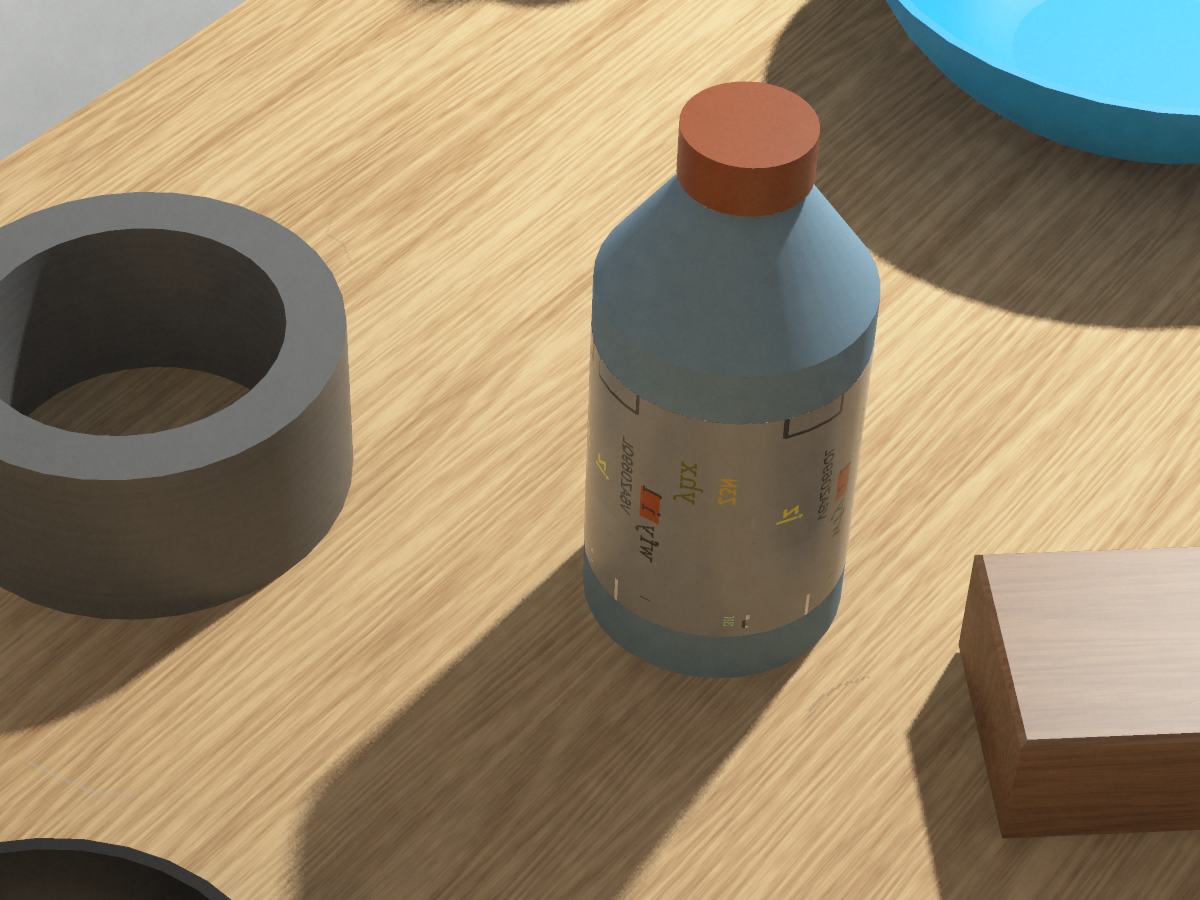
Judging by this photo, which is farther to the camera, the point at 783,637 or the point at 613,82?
the point at 613,82

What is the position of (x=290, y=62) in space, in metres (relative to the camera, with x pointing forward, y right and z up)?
(0.828, -0.094, 0.117)

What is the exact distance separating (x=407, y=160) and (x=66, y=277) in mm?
132

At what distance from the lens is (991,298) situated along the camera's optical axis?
2.491 ft

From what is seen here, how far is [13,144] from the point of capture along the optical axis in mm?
1353

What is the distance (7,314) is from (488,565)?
137 mm

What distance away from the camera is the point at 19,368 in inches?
27.68

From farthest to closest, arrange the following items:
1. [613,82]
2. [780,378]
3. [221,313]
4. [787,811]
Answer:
[613,82] → [221,313] → [787,811] → [780,378]

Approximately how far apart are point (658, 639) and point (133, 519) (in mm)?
127

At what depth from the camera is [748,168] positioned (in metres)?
0.57

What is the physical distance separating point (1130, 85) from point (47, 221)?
0.33 meters

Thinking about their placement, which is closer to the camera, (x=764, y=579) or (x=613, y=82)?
(x=764, y=579)

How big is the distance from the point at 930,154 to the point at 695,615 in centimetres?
21.8

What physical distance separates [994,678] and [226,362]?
22.6 cm

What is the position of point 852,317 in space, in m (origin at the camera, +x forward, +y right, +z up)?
(0.597, 0.055, 0.029)

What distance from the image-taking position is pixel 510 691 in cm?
65.2

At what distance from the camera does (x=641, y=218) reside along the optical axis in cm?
60.2

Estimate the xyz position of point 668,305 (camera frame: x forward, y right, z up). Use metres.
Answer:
(0.590, 0.015, 0.031)

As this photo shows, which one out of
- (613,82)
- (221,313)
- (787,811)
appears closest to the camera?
(787,811)

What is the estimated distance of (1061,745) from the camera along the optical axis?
0.60 meters

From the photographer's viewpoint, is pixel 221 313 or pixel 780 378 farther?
pixel 221 313

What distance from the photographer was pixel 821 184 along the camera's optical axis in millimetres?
793

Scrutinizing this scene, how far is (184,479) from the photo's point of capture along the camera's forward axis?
63.6cm
